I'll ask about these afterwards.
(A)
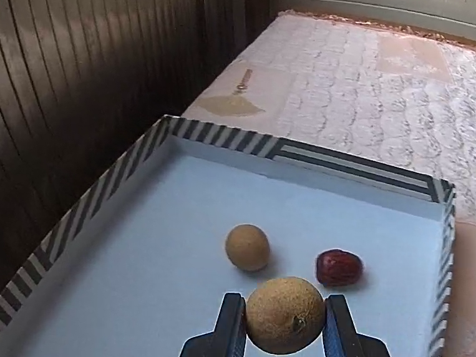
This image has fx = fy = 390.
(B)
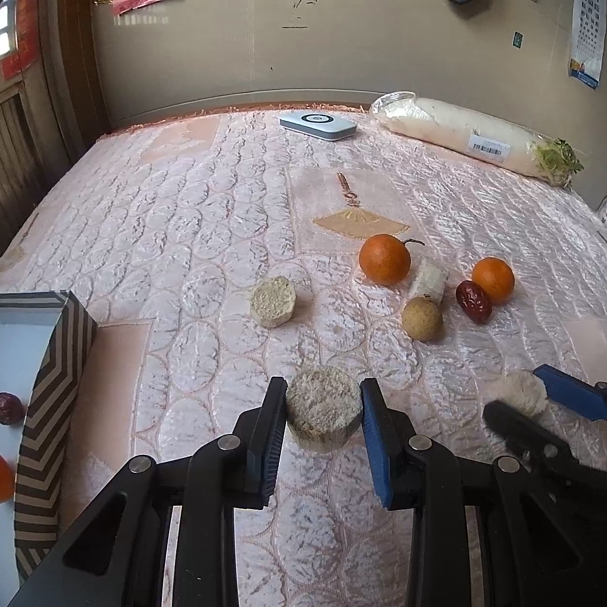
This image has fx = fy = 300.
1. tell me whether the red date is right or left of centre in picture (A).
Right.
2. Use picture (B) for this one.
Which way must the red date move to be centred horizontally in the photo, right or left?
Left.
